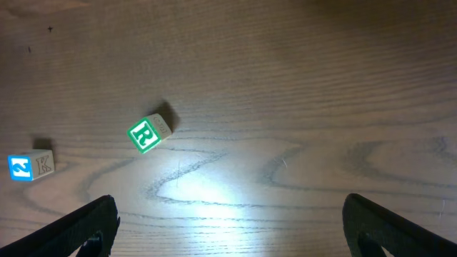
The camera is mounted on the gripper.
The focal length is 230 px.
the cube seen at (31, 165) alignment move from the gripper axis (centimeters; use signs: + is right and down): -23, 8
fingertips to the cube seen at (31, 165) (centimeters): 28
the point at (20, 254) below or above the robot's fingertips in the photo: below
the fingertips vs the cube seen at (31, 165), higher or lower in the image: lower
